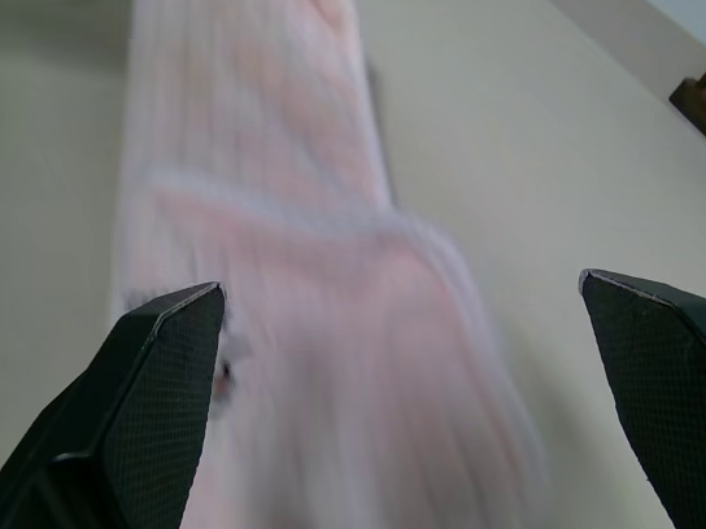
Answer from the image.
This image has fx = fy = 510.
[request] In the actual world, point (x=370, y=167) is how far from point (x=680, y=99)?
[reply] approximately 35.8 centimeters
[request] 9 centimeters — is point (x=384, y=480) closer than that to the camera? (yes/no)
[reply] no
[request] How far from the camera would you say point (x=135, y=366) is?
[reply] approximately 6.6 centimeters
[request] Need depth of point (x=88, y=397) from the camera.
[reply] approximately 6.2 centimeters
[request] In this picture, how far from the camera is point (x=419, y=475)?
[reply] approximately 16.1 centimeters
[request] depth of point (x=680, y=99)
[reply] approximately 44.7 centimeters
